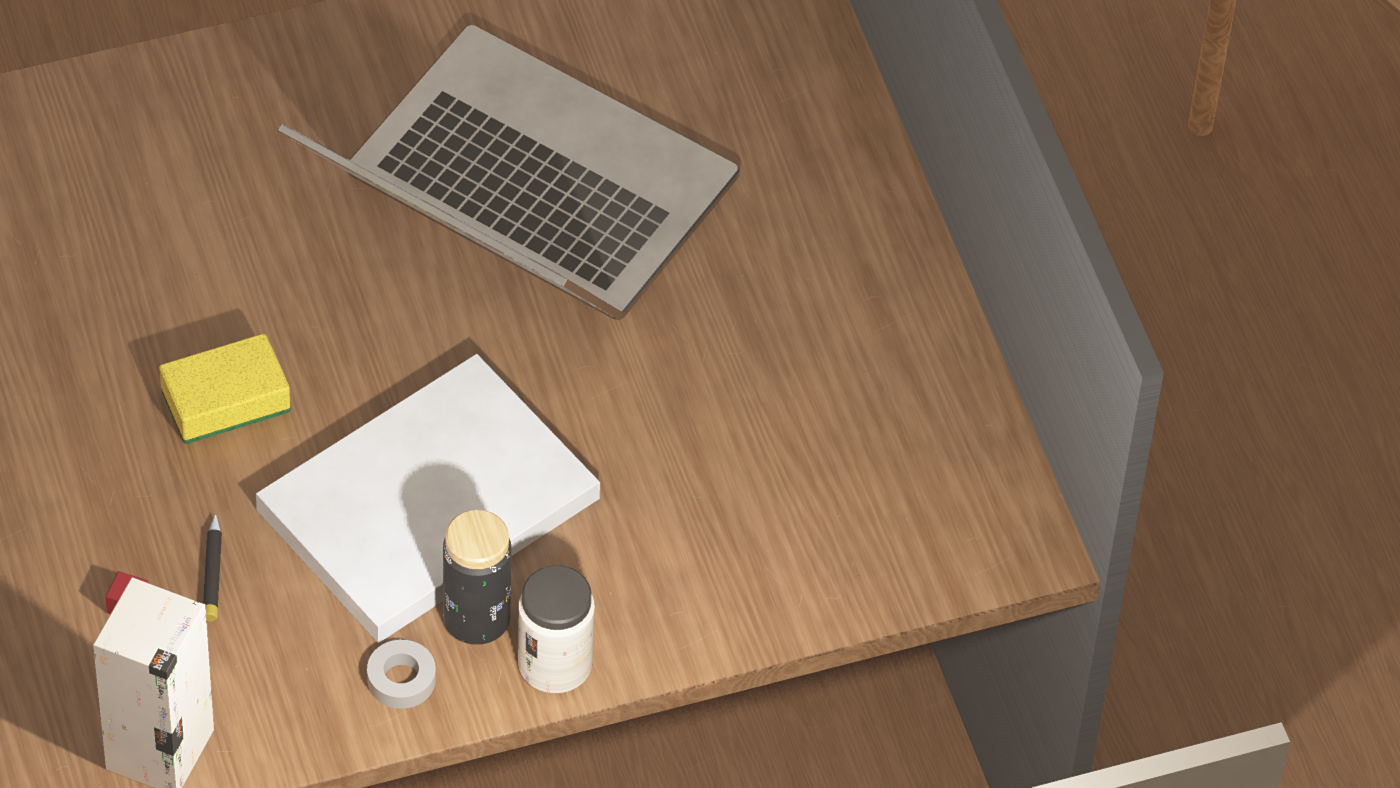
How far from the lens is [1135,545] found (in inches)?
226.63

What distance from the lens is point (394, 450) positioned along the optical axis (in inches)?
197.23

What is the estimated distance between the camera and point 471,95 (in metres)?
5.27

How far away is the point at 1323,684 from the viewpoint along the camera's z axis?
18.585ft

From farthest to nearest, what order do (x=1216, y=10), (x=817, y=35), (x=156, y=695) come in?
(x=1216, y=10)
(x=817, y=35)
(x=156, y=695)

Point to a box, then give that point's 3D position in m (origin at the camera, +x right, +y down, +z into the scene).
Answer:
(416,487), at (-0.260, 0.086, 4.987)

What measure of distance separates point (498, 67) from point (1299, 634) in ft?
3.55

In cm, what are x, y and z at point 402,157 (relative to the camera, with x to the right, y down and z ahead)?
(-28.6, -22.7, 522.5)

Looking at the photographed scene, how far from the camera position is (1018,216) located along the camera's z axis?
16.287 ft

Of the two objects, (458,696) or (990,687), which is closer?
(458,696)

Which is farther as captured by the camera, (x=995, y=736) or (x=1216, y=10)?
(x=1216, y=10)

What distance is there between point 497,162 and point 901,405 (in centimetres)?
46.8

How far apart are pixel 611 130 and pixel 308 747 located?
745 mm

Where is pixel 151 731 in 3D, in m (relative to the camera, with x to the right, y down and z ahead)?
(-0.479, 0.295, 4.746)

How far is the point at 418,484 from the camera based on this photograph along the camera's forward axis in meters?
4.99

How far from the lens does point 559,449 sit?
16.460 feet

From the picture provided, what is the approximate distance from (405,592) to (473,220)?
17.27 inches

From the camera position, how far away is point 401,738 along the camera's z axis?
15.962 ft
